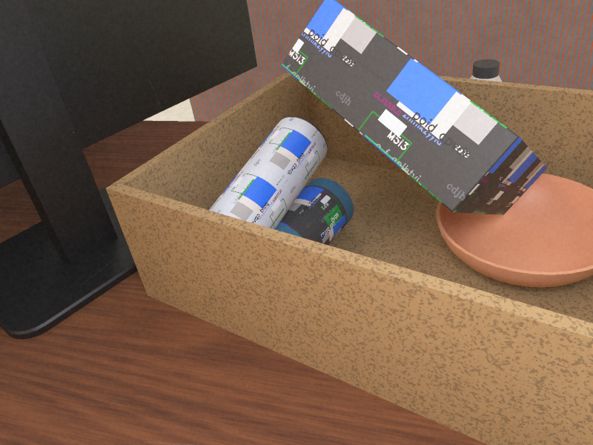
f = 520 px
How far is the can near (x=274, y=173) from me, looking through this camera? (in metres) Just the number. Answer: 0.43
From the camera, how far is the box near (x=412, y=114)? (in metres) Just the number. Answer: 0.32
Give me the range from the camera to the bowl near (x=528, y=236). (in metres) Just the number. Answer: 0.48
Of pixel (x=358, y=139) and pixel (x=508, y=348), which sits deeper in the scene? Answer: pixel (x=358, y=139)
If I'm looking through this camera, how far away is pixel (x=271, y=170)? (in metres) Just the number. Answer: 0.43
